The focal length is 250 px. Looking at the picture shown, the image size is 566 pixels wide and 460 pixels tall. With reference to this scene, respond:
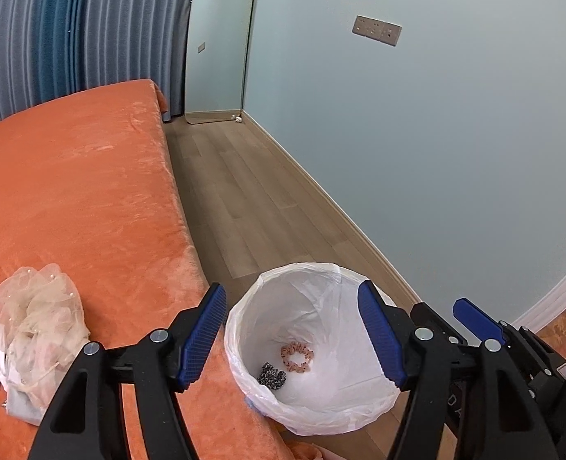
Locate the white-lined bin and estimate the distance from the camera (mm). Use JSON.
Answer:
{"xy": [290, 284], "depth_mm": 389}

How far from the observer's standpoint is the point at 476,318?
5.64 inches

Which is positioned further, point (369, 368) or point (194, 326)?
point (369, 368)

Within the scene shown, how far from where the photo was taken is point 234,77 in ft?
5.789

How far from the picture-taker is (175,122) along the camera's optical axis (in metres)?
1.757

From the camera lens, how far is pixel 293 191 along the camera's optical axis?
138.7 centimetres

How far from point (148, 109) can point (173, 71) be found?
105.4 cm

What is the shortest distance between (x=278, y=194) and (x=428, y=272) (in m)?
0.844

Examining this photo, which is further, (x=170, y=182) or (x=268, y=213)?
(x=268, y=213)

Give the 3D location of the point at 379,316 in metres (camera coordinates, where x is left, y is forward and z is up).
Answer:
(-0.039, 0.093, -0.035)

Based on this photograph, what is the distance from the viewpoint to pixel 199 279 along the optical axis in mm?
388

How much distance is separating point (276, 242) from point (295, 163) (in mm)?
593

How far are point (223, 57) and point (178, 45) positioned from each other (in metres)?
0.393

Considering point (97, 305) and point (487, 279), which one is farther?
point (487, 279)

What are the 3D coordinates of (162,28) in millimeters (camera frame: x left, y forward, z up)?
(861, 1189, 1387)

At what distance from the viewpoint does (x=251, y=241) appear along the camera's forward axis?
1081 millimetres

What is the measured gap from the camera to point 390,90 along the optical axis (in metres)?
0.804

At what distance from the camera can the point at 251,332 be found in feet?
1.212
